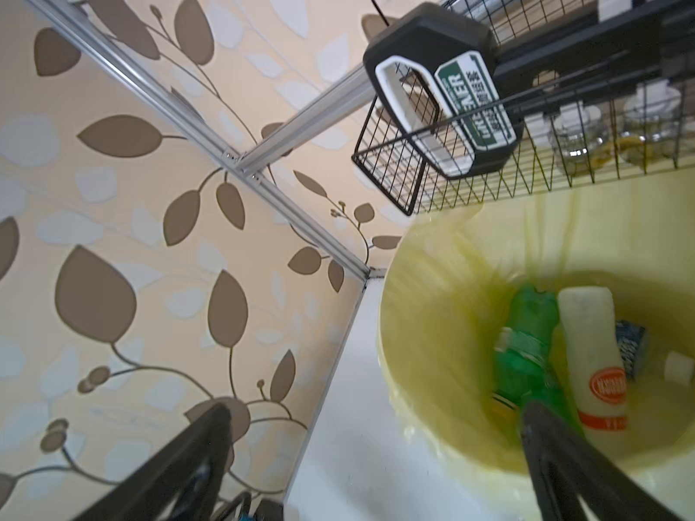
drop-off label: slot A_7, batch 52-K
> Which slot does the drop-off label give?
The label gives slot A_7.
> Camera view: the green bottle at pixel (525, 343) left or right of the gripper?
right
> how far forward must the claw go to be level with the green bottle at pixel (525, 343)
20.4 cm
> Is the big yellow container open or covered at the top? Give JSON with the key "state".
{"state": "open"}
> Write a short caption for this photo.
Bottles in a yellow bin
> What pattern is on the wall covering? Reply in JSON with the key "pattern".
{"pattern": "leaves on curving stems"}
